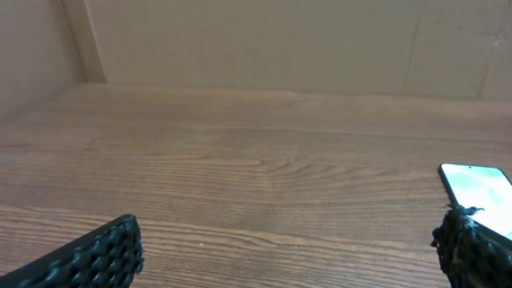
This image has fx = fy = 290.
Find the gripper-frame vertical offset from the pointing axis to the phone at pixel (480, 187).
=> down 14.5 centimetres
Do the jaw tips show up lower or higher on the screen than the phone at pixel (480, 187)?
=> lower
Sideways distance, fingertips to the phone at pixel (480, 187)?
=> right 23.7 centimetres
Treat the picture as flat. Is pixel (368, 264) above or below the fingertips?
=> below
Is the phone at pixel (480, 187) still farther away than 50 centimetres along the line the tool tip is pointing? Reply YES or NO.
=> NO
